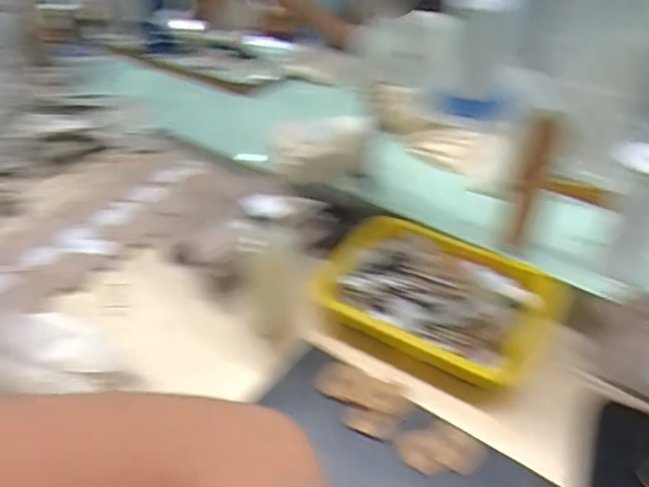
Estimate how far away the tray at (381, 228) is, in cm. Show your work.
Edge pixels: (334, 248), (544, 345)
Actual span: about 28.0 cm
Span in pixels = sqrt((544 - 334)^2 + (345 - 248)^2) = 231 px
Focal length: about 520 px
Depth = focal length * actual span / span in pixels = 520 * 28.0 / 231 = 63.0 cm
